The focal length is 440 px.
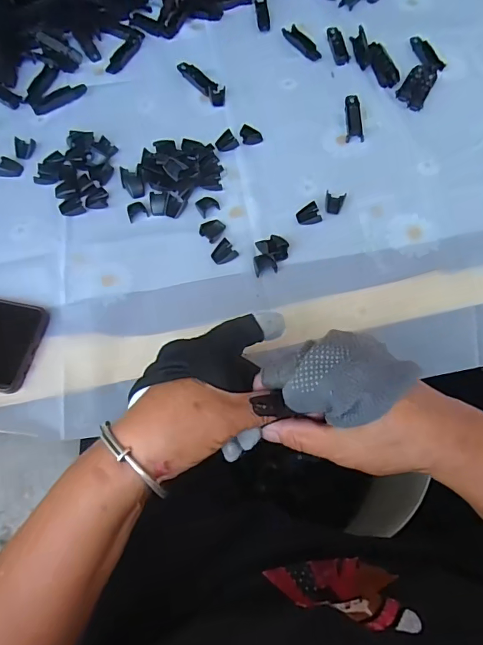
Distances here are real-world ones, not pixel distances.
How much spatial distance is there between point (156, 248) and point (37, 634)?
0.982 ft

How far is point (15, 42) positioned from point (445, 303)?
1.881ft

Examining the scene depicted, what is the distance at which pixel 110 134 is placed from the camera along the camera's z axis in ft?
1.559

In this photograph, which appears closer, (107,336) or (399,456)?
(399,456)

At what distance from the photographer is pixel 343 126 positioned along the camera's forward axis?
0.478 m

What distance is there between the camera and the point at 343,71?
0.512 meters

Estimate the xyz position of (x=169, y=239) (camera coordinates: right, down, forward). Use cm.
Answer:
(-6.9, -8.0, 42.1)

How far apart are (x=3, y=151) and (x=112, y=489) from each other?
15.63 inches

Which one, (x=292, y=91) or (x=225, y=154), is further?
(x=292, y=91)

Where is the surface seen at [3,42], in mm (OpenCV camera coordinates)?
(-285, -335, 528)

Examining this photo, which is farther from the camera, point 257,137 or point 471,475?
point 257,137

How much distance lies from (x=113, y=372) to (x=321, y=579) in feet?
0.713

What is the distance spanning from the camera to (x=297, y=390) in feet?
0.850

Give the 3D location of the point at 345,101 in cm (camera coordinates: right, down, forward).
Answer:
(11.6, -24.6, 49.0)

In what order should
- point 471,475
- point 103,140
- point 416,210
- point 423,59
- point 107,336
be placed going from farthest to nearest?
1. point 423,59
2. point 103,140
3. point 416,210
4. point 107,336
5. point 471,475

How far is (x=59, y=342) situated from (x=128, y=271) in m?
0.087

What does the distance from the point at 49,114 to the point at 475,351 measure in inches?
19.94

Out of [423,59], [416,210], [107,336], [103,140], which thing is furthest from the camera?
[423,59]

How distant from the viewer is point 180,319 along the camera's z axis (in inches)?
15.40

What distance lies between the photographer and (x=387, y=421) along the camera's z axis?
25.4cm

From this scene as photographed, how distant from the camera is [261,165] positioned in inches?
18.13

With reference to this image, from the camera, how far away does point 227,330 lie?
306mm

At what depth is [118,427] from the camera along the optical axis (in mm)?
264
